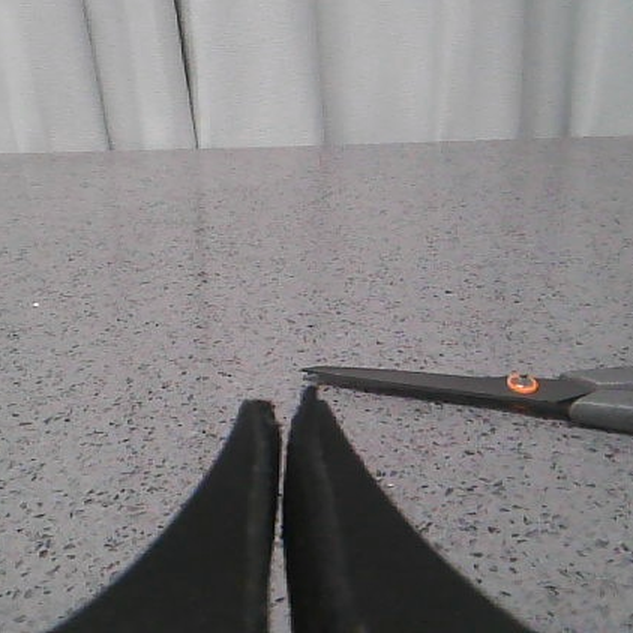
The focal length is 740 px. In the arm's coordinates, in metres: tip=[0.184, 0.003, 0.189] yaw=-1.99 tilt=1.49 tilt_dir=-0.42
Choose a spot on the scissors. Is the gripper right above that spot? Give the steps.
Scissors: pixel (584, 395)
Spot straight below the gripper: below the image
Offset right in the image ≈ 0.109 m
Offset up in the image ≈ 0.125 m
Image right, in the arm's axes = (cos(yaw), sin(yaw)) = (cos(-1.99), sin(-1.99)) = (-0.407, -0.913)
Image up, in the arm's axes = (-sin(yaw), cos(yaw)) = (0.913, -0.407)
Move = offset right · image right + offset up · image up = 0.109 · (-0.407, -0.913) + 0.125 · (0.913, -0.407) = (0.070, -0.150) m
New position = tip + move = (0.184, 0.003) + (0.070, -0.150) = (0.254, -0.147) m
Length of the move = √(0.070² + (-0.150)²) = 0.166 m
Lined up (within 0.02 m)? 0.166 ≥ 0.02, so no
